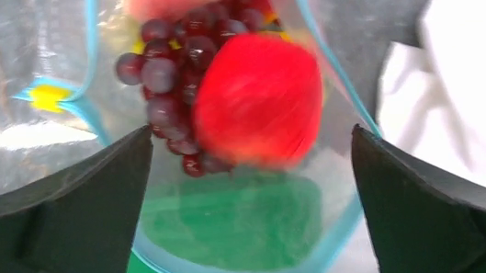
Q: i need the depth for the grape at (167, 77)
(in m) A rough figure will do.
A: 0.19m
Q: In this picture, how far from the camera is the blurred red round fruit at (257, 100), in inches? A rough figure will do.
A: 6in
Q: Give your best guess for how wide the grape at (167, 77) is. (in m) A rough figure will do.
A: 0.02m
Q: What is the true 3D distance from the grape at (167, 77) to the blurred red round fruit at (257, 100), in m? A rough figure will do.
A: 0.06m
